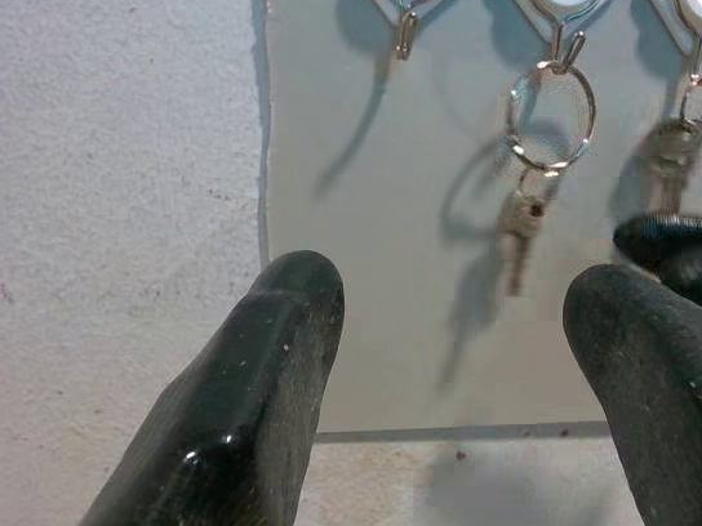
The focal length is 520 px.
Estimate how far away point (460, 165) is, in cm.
22.3
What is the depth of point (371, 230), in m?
0.225
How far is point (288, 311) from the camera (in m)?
0.076
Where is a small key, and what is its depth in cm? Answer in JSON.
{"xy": [678, 141], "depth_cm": 23.5}
